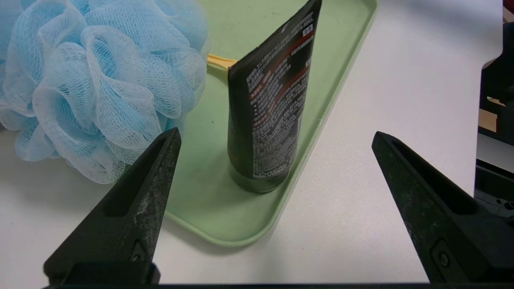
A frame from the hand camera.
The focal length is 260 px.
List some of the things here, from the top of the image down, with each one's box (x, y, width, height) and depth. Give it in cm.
green plastic tray: [165, 0, 212, 247]; 19.5 cm
black squeeze tube: [227, 0, 95, 193]; 11.2 cm
blue mesh bath sponge: [0, 0, 208, 183]; 12.9 cm
yellow plastic handle: [207, 54, 30, 17]; 25.7 cm

